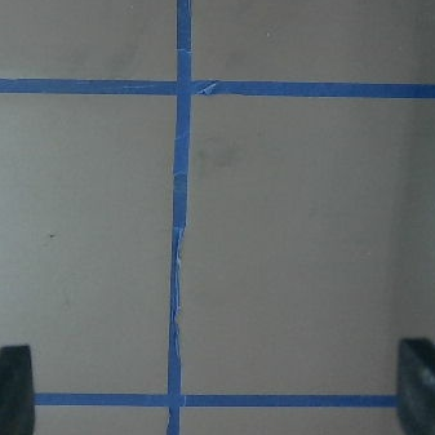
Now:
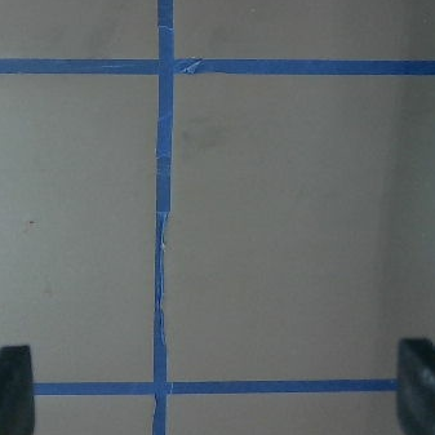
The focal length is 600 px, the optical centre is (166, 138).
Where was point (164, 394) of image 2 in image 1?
[177, 406]
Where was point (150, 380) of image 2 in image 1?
[164, 392]
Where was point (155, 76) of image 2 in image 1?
[173, 97]
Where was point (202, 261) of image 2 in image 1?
[216, 276]
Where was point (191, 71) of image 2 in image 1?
[208, 92]
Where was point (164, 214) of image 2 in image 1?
[180, 230]
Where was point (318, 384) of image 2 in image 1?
[328, 398]
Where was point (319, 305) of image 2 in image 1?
[330, 321]
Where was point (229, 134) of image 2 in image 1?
[243, 154]
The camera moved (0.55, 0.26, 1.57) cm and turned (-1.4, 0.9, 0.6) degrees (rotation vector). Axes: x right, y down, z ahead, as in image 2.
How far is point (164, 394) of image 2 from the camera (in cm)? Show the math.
Match in image 1: (177, 406)
Lens distortion: small
Corrected for the turn = (177, 406) rotated by (1.4, -0.9, -0.6) degrees = (170, 388)
Disparity in x = 170 − 164 = 6 px, too small to triangulate
Depth by eye ≈ 45.3 cm
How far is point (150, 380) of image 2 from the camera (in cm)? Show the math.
Match in image 1: (164, 392)
Lens distortion: small
Corrected for the turn = (164, 392) rotated by (1.4, -0.9, -0.6) degrees = (157, 375)
Disparity in x = 157 − 150 = 7 px, too small to triangulate
Depth by eye ≈ 45.1 cm
